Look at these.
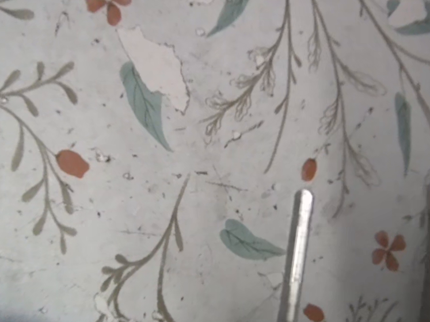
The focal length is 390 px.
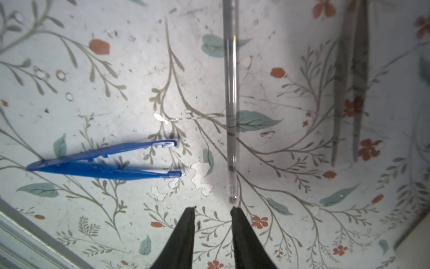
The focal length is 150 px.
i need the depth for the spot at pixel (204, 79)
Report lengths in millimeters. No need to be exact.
88

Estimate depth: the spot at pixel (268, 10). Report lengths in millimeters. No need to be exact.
75

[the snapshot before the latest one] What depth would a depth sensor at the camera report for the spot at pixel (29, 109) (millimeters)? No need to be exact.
130

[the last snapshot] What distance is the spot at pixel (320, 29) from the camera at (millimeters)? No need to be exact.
78

